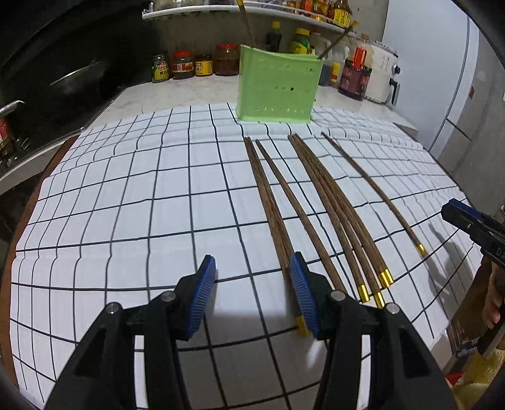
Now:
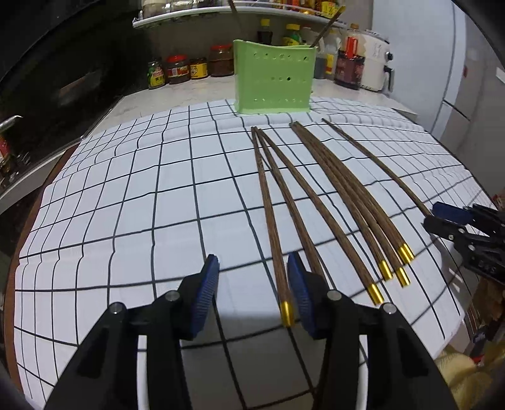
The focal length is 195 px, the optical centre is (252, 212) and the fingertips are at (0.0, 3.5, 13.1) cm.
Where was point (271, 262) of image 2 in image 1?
[257, 277]
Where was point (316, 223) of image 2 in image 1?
[303, 243]
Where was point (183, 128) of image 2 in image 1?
[183, 132]
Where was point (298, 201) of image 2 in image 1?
[287, 220]
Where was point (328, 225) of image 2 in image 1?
[314, 245]
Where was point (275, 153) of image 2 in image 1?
[269, 167]
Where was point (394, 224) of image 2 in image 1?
[378, 248]
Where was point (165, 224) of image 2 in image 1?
[161, 234]
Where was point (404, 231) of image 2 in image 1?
[386, 255]
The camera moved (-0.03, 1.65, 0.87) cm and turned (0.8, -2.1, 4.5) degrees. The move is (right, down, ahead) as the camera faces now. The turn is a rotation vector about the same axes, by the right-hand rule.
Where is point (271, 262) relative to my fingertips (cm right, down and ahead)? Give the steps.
Match in image 1: (257, 277)
Lens distortion: too large to triangulate
Estimated depth ~ 13.1 cm
Right of the camera = (x - centre x) * depth / focal length = (271 - 252) * 13.1 / 195 = 1.3 cm
Down from the camera = (y - centre y) * depth / focal length = (262 - 212) * 13.1 / 195 = 3.4 cm
From the fingertips = (right, down, depth) - fingertips = (1.3, 3.4, 13.1) - (0.0, 3.5, 13.1) = (1.3, -0.1, 0.0) cm
Between the fingers? yes
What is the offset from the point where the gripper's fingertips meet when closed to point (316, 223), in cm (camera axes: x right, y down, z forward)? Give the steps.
Match in image 1: (303, 243)
Lens distortion: small
With the camera's turn undone = (303, 243) rotated by (-0.8, 2.1, -4.5) degrees = (313, 242)
Parallax in y = 242 - 223 = 19 px
Pixels from centre = 242 - 212 = 30 px
Depth = (focal length * move down - pixels from centre * move ahead) / parallax = (195 * 1.65 - 30 * 0.87) / 19 = (321.75 - 26.1) / 19 = 295.65 / 19 = 15.6 cm
Right of the camera ~ 5.4 cm
Down from the camera ~ 0.9 cm
From the fingertips = (right, down, depth) - fingertips = (5.4, 0.9, 15.6) - (0.0, 3.5, 13.1) = (5.4, -2.6, 2.5) cm
Between the fingers? no
